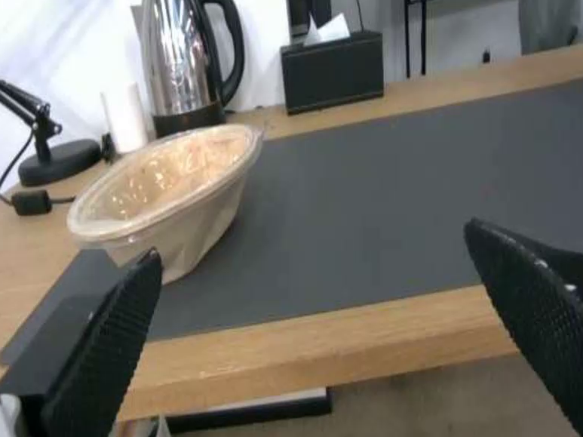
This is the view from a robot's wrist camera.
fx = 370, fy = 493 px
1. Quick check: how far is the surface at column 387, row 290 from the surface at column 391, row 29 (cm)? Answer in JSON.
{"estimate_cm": 286.5}
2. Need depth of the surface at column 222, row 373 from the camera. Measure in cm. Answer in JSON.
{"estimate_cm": 22.7}
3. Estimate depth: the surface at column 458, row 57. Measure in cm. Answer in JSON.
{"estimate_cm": 287.3}
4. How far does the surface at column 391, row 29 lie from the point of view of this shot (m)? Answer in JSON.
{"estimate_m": 2.810}
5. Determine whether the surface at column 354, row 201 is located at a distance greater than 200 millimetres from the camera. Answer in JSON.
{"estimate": true}
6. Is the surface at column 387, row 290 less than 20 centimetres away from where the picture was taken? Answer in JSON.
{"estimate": false}
